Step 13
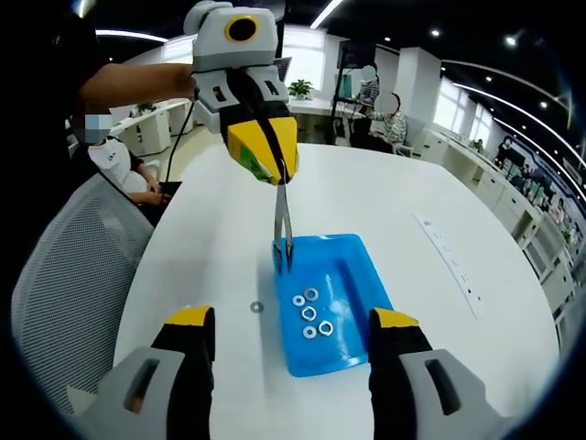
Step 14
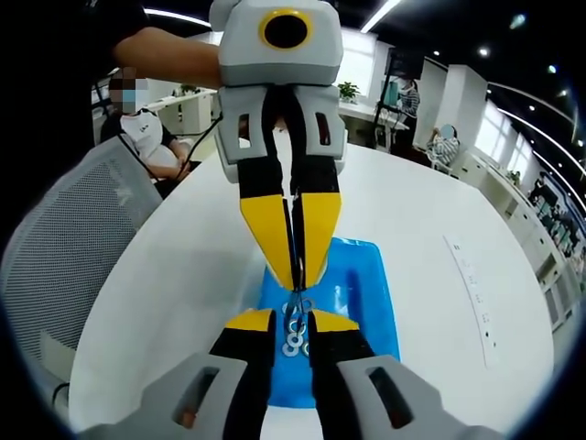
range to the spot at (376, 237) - 29.9 centimetres
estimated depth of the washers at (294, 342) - 16.7 centimetres
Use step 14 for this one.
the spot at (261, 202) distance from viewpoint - 9.1 centimetres
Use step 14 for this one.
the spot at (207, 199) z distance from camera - 32.0 centimetres
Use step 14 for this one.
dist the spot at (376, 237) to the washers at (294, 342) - 21.1 centimetres
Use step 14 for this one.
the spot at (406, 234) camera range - 31.3 centimetres
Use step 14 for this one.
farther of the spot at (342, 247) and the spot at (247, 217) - the spot at (342, 247)
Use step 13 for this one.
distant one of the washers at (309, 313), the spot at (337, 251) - the spot at (337, 251)
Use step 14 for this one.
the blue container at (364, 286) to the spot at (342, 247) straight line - 5.3 centimetres
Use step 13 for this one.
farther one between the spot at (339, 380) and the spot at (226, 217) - the spot at (226, 217)
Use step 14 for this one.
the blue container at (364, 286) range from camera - 20.7 centimetres
